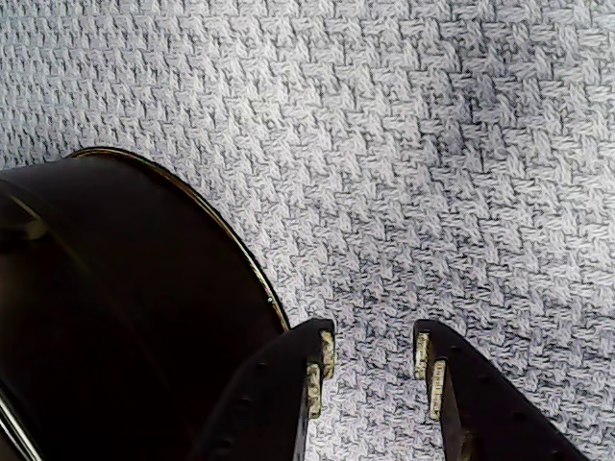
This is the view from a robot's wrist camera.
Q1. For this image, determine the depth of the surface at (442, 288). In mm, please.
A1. The depth is 130 mm.

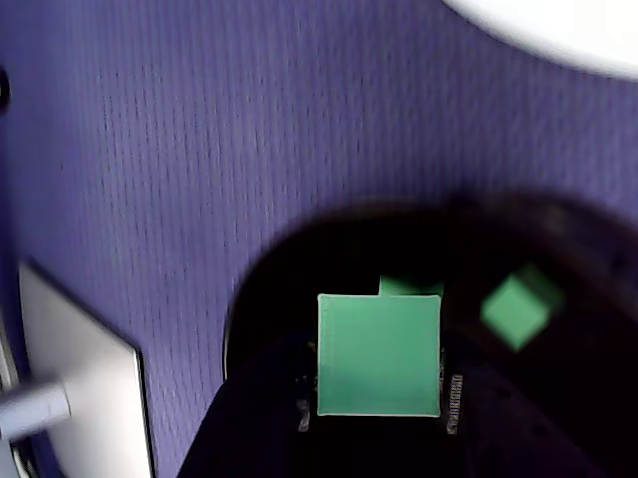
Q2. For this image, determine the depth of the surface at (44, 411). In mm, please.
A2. The depth is 332 mm.

